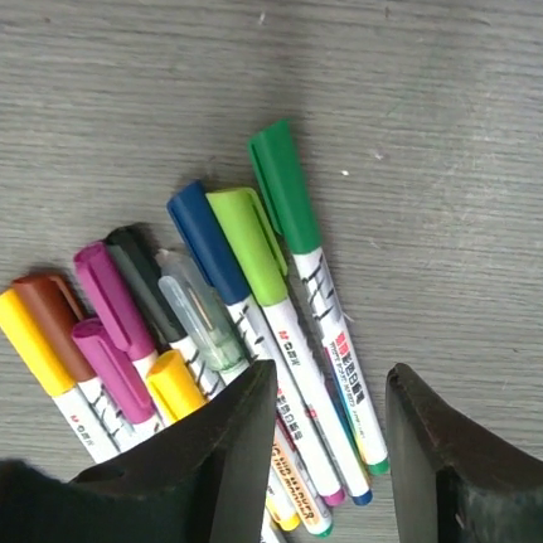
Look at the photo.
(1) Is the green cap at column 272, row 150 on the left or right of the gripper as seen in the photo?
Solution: Easy: left.
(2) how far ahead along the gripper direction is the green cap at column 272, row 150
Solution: Roughly 6.0 centimetres ahead of the tips.
